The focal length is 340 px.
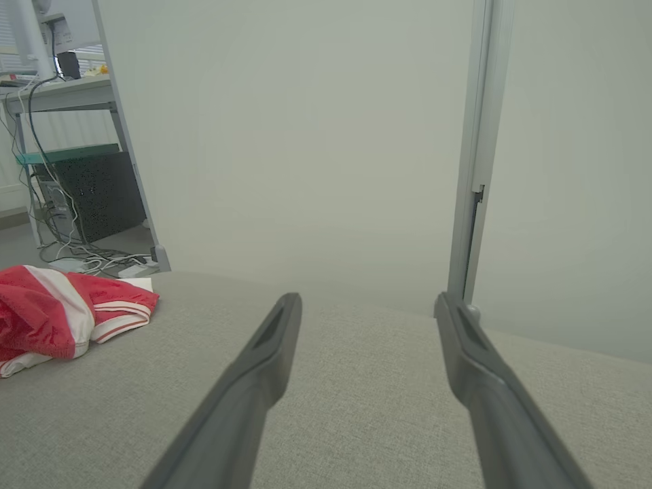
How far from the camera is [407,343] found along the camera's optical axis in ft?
1.282

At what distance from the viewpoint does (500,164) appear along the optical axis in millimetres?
595

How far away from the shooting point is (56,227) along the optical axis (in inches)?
75.87

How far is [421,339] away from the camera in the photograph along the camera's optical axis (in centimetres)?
40.0

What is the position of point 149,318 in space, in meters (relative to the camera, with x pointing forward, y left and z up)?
(0.486, 0.245, -0.105)

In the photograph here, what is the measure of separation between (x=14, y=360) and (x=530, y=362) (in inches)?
23.11

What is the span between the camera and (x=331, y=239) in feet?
2.808

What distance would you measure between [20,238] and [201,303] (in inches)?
94.44

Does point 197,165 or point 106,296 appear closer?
point 106,296

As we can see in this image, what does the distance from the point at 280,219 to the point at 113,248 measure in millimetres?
1576

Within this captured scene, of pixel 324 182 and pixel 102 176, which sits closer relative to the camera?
pixel 324 182

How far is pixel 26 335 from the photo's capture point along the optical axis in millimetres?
378

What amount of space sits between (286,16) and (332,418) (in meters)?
0.771

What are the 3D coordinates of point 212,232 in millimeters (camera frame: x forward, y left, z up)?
(1066, 341, 33)

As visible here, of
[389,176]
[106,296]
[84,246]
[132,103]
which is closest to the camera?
[106,296]

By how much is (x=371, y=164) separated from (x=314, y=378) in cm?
51.9

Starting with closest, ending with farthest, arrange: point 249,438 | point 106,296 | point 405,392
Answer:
point 249,438
point 405,392
point 106,296

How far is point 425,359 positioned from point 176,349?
11.59 inches

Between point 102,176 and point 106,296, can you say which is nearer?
point 106,296

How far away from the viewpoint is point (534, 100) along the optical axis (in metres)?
0.538

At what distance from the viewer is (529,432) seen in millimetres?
57

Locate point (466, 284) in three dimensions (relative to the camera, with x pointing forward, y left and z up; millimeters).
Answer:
(704, -310, -89)

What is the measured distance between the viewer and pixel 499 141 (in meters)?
0.585
